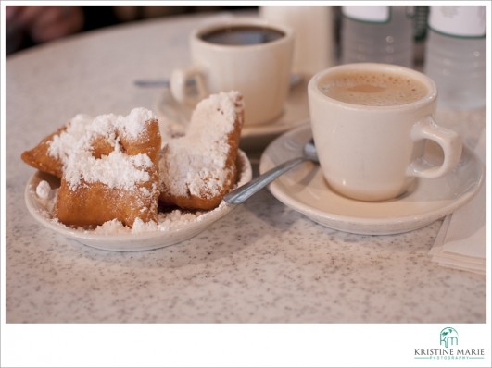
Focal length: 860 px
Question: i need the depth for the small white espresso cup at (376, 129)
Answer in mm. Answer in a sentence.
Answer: Relative to the camera, the small white espresso cup at (376, 129) sits at a depth of 565 millimetres.

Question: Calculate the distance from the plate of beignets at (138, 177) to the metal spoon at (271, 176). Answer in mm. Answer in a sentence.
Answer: Measured point to point, the plate of beignets at (138, 177) and the metal spoon at (271, 176) are 95 millimetres apart.

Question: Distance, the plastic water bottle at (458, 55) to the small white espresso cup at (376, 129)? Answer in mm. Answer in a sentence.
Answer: The direct distance between the plastic water bottle at (458, 55) and the small white espresso cup at (376, 129) works out to 234 millimetres.

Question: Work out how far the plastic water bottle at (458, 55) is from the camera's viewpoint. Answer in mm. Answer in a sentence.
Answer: Measured from the camera, the plastic water bottle at (458, 55) is 761 millimetres away.

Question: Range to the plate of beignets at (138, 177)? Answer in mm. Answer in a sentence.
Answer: In this image, the depth of the plate of beignets at (138, 177) is roughly 561 millimetres.

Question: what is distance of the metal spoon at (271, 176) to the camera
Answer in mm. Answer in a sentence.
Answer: By my estimate, the metal spoon at (271, 176) is 599 millimetres from the camera.

